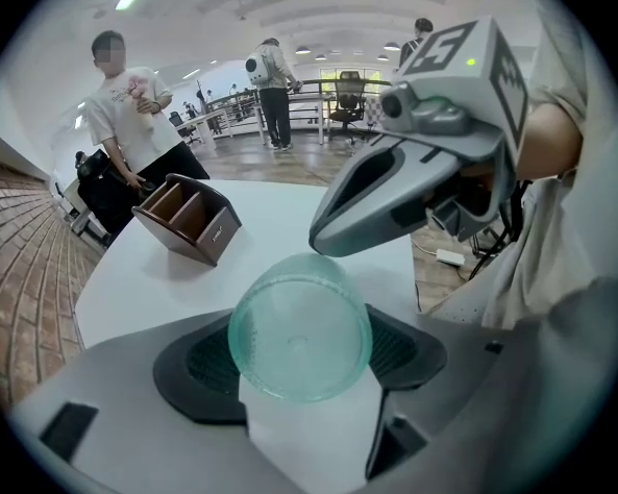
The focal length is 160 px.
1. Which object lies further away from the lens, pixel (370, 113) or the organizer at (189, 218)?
Pixel (370, 113)
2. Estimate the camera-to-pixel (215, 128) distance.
About 112.9 inches
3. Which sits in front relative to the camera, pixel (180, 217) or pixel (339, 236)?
Pixel (339, 236)
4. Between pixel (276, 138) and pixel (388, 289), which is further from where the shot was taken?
Pixel (276, 138)
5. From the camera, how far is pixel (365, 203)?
About 3.5 inches
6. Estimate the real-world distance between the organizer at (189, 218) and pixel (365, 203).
About 10.4 inches
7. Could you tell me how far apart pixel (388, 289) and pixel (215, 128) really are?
About 182.6 inches
